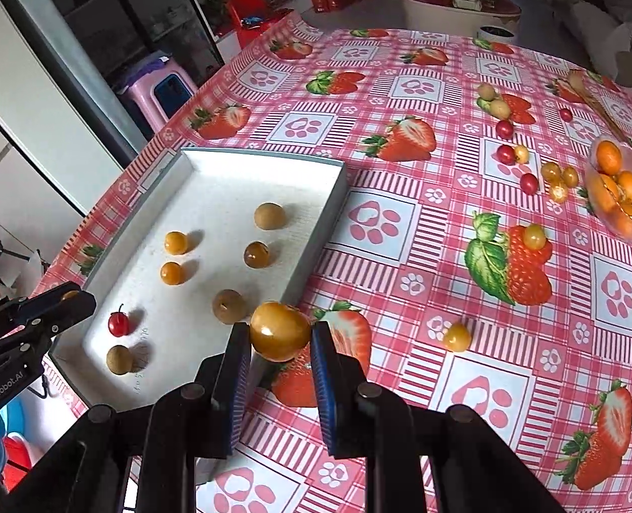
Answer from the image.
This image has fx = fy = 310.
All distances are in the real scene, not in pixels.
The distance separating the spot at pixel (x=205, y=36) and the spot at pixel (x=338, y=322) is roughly 85 inches.
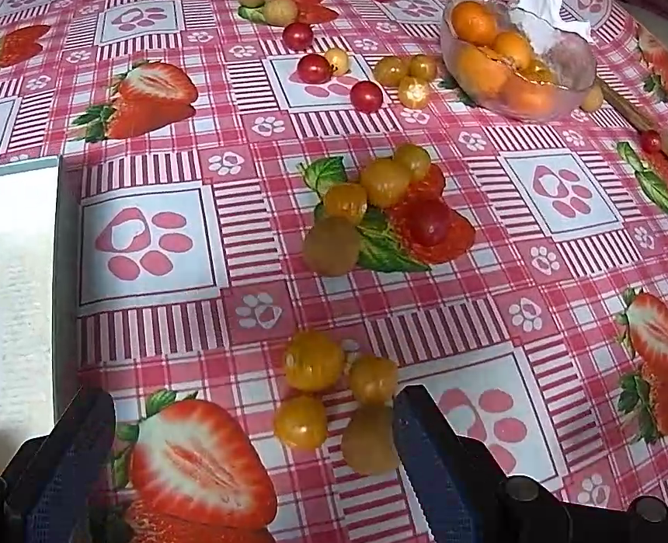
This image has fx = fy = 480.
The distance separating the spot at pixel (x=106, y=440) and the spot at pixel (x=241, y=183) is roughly 7 inches.
